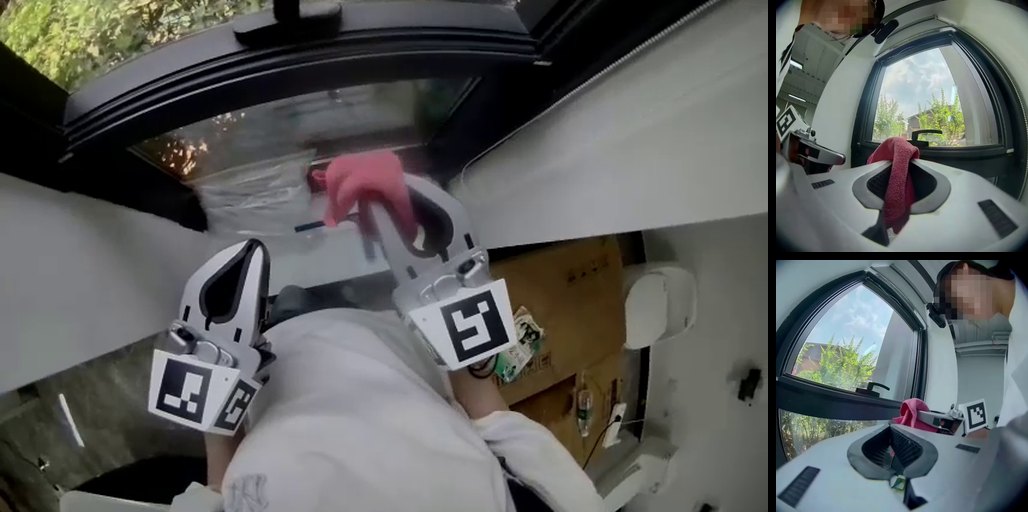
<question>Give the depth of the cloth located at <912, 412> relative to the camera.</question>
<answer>approximately 0.191 meters</answer>
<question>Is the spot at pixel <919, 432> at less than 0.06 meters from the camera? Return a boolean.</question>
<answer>false</answer>
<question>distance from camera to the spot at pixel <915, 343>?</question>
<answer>approximately 0.637 meters</answer>
